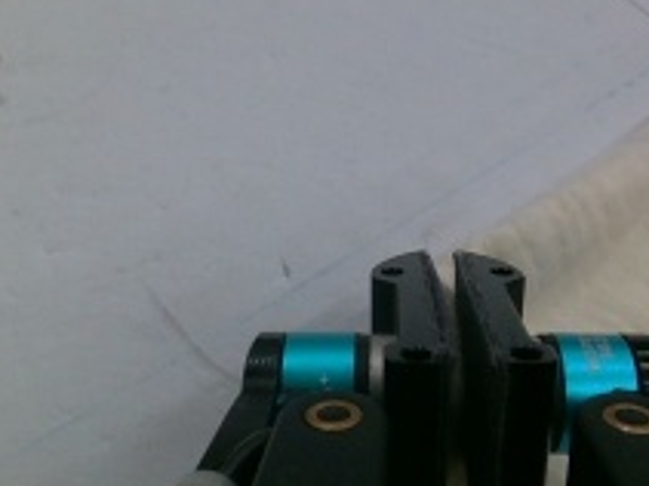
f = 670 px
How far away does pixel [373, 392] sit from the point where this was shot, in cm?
8.1 cm
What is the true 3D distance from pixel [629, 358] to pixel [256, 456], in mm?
46 mm
